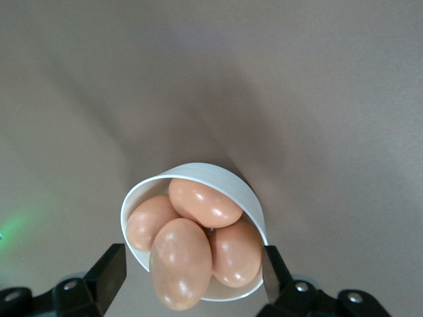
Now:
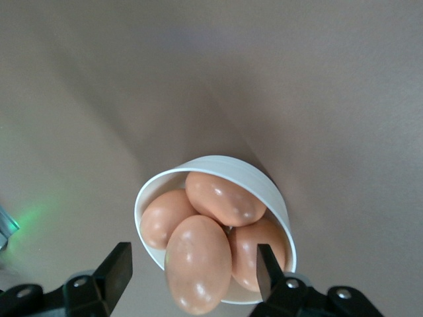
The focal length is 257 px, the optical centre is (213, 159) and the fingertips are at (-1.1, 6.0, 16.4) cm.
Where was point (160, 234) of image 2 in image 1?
[145, 237]
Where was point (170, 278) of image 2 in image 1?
[155, 277]
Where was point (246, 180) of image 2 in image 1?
[225, 186]
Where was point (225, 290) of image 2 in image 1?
[205, 287]
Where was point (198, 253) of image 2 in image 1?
[180, 253]
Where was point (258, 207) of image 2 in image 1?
[235, 210]
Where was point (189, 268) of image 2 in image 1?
[172, 267]
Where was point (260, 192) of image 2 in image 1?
[238, 197]
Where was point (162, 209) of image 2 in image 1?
[147, 213]
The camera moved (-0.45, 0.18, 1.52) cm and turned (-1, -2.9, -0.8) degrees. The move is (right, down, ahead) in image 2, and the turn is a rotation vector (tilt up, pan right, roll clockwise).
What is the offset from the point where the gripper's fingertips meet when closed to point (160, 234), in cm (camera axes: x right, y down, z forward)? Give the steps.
Same point in image 1: (145, 237)
Lens distortion: small
With the camera's turn undone = (145, 237) rotated by (1, 2.9, 0.8) degrees = (158, 230)
Parallax in y = 230 − 234 = -4 px, too small to triangulate
Depth ≈ 17.7 cm
Right of the camera = (x − centre x) × depth ÷ focal length = (160 − 213) × 17.7 ÷ 257 = -3.7 cm
Down from the camera = (y − centre y) × depth ÷ focal length = (234 − 159) × 17.7 ÷ 257 = 5.2 cm
From the fingertips = (right, down, depth) − fingertips = (-3.7, 5.2, 17.7) − (-1.1, 6.0, 16.4) = (-2.6, -0.8, 1.3) cm
Is that point where the fingertips would close? maybe
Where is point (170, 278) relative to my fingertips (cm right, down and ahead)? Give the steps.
Same point in image 1: (155, 277)
Lens distortion: small
With the camera's turn undone = (155, 277) rotated by (1, 2.9, 0.8) degrees = (167, 270)
Parallax in y = 270 − 278 = -8 px, too small to triangulate
Depth ≈ 15.6 cm
Right of the camera = (x − centre x) × depth ÷ focal length = (170 − 213) × 15.6 ÷ 257 = -2.6 cm
Down from the camera = (y − centre y) × depth ÷ focal length = (278 − 159) × 15.6 ÷ 257 = 7.2 cm
From the fingertips = (right, down, depth) − fingertips = (-2.6, 7.2, 15.6) − (-1.1, 6.0, 16.4) = (-1.5, 1.2, -0.8) cm
Is that point where the fingertips would close? maybe
